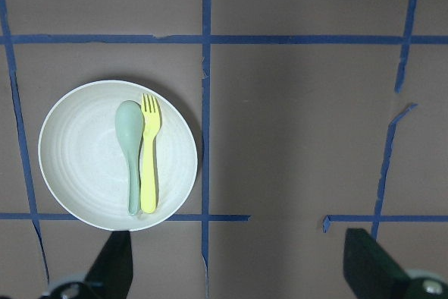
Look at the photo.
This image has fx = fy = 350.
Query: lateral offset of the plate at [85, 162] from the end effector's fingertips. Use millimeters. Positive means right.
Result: -188
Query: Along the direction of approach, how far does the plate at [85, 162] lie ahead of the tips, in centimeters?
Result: 31.0
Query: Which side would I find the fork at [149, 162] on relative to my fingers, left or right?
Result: left
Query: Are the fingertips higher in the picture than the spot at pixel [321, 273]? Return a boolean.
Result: true
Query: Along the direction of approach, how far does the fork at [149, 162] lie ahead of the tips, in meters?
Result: 0.299
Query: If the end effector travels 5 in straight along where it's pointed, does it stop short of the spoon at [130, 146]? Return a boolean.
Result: true
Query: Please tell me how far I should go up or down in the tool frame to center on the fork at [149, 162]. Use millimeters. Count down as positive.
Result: 37
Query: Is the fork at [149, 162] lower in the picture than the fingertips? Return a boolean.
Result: false
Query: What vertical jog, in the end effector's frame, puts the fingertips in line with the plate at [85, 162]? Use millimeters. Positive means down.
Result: 40
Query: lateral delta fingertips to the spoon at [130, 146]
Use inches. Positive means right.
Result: -4.8
